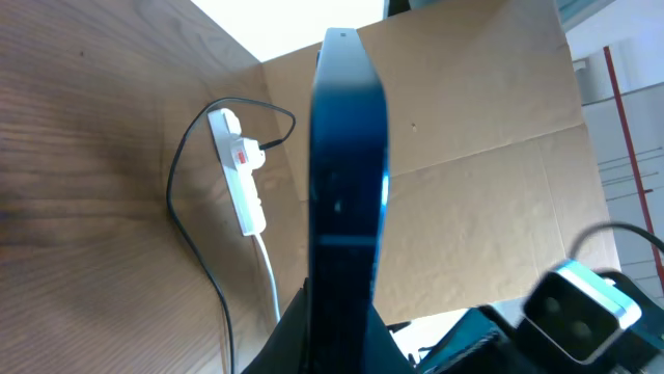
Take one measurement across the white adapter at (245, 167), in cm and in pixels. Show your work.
Actual size ~ 20.4 cm
Opposite edges: (227, 109), (264, 228)
Apparent size = sqrt((264 - 227)**2 + (228 - 109)**2) = 125 px
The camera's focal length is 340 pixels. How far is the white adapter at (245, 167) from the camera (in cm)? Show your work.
Distance from the camera = focal length * actual size / apparent size = 340 * 20.4 / 125 = 55.5 cm
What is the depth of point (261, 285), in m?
0.565
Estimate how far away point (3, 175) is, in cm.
21.6
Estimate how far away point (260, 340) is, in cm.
50.8
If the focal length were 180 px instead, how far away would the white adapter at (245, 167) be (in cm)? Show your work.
Distance from the camera = focal length * actual size / apparent size = 180 * 20.4 / 125 = 29.4 cm
